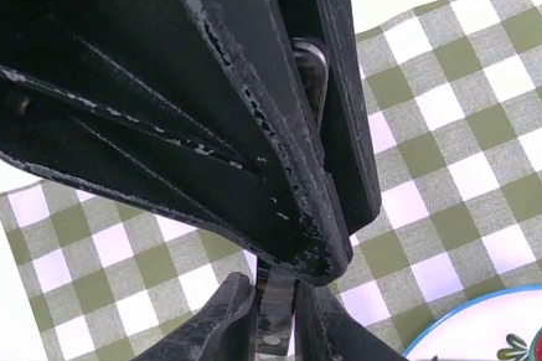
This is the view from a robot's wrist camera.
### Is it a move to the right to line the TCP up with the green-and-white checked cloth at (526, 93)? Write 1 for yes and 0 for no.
1

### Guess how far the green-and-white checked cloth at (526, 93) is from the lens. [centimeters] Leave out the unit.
31.0

